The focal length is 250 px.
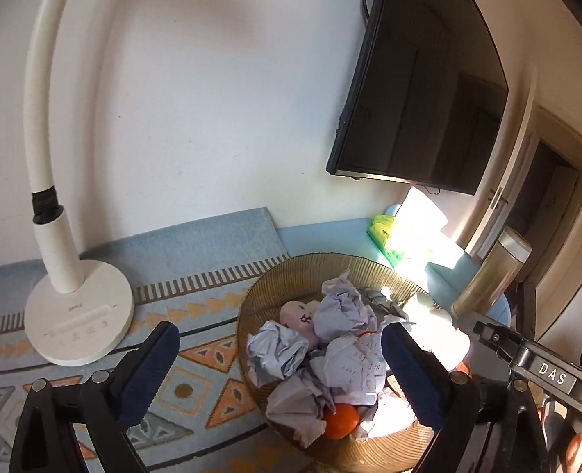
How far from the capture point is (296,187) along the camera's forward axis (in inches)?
18.01

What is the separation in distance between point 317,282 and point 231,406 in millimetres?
178

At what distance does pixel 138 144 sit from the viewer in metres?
0.258

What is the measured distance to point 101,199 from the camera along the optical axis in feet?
0.860

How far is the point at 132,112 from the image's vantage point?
23.1 centimetres

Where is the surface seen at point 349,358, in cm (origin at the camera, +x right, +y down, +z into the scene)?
(4.5, 9.1, 16.9)

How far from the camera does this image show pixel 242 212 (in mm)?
416

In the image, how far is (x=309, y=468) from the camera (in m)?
0.156

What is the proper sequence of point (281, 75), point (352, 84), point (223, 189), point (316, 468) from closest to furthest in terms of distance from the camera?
point (316, 468)
point (352, 84)
point (281, 75)
point (223, 189)

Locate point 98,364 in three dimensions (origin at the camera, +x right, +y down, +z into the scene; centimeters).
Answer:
(-19.7, 12.8, 17.7)

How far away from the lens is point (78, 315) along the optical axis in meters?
0.196

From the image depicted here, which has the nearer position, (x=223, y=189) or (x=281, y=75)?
(x=281, y=75)

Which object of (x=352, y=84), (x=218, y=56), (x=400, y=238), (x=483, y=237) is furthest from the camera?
(x=483, y=237)

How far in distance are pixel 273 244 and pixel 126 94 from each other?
0.321 m

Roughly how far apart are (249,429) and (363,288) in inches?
8.45

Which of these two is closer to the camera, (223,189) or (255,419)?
(255,419)

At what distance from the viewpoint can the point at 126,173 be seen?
0.880ft

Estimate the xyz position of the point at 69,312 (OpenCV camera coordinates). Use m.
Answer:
(-0.250, 0.082, 0.193)

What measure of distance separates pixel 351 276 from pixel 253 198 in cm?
20.5

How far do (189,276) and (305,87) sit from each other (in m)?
0.330

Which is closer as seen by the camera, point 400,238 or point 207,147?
point 207,147

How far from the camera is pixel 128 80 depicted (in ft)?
0.667

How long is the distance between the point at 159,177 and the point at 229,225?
141 mm
